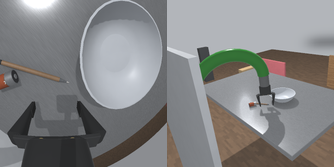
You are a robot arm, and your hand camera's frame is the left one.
From where this photo was taken, how far away is the pen seen at column 29, row 70? Report lengths in centimeters. Number only.
Answer:
14.9
Looking at this photo, what's the depth of the bowl seen at column 120, row 54? Report lengths in centimeters. Number only.
Answer:
19.1
Which lies at the greater depth: pixel column 38, row 79 or the battery seen at column 4, row 80?
Answer:
pixel column 38, row 79
Estimate how far from the lens pixel column 92, row 43 is. Report lengths in centimeters. Number only.
Answer:
15.8
